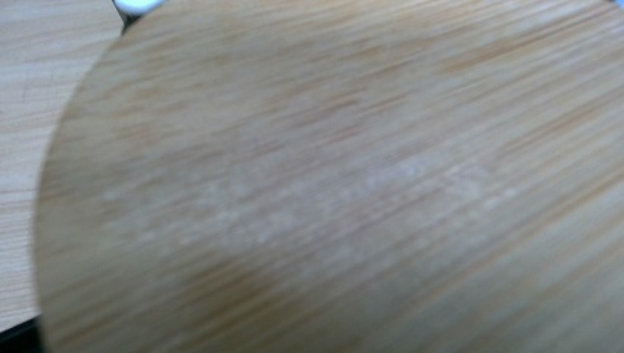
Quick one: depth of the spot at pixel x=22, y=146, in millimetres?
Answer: 193 millimetres
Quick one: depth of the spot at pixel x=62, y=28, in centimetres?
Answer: 25.4 centimetres
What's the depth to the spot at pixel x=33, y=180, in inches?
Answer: 7.1 inches
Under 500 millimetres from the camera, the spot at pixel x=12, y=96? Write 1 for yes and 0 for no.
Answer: 1
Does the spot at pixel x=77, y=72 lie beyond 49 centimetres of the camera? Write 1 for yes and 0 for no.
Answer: 0
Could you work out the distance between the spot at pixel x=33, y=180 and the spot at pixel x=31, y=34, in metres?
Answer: 0.145 metres
